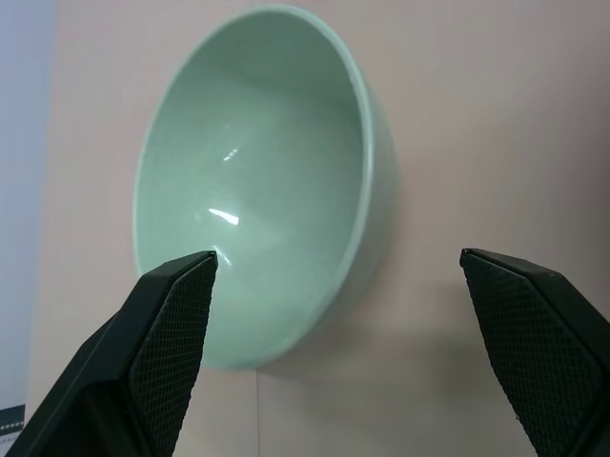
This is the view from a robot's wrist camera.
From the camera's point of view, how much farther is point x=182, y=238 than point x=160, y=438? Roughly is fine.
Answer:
13 centimetres
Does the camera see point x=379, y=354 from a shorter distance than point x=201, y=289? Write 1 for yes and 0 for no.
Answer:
0
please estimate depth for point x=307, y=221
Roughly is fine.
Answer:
18 centimetres
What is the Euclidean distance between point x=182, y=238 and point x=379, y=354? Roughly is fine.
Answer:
12 centimetres
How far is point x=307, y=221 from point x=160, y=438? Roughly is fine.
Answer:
12 centimetres
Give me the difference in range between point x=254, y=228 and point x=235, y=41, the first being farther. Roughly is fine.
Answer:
4 centimetres
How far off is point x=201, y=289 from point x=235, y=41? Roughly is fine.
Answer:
11 centimetres
